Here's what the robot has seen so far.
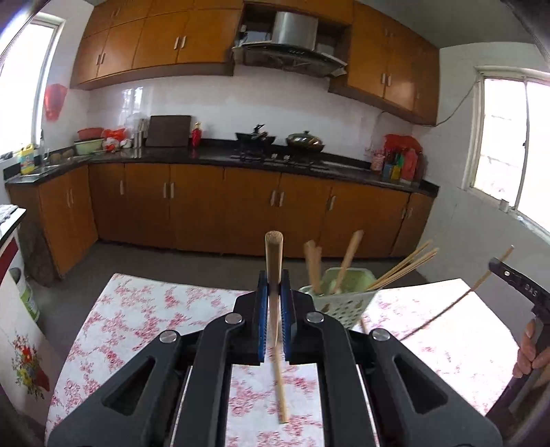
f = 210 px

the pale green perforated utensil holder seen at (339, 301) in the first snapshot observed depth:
0.3 meters
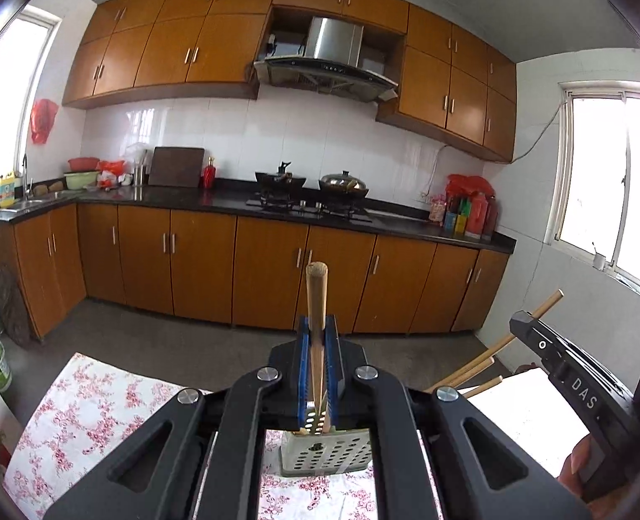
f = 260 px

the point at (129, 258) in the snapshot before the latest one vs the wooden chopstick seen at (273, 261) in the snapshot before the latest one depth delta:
1.3 meters
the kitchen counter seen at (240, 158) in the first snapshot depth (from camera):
1.4 meters
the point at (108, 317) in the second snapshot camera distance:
1.2 meters
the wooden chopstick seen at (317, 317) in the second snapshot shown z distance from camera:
0.1 meters
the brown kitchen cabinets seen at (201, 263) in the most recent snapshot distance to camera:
1.3 meters
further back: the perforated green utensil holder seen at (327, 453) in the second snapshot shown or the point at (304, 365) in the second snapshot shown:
The perforated green utensil holder seen at (327, 453) in the second snapshot shown
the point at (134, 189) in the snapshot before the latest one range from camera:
1.3 meters
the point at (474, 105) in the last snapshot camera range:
1.4 meters
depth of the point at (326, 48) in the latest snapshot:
1.2 meters
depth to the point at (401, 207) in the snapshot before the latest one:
1.6 meters
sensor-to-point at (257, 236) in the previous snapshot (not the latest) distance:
1.6 meters
